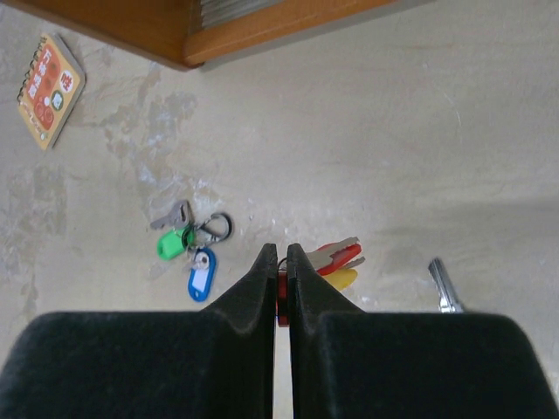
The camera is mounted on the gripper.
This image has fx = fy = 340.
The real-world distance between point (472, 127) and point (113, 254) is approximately 33.7 centimeters.
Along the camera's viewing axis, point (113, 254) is 35.2 centimeters out.
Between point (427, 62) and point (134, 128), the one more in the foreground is point (427, 62).
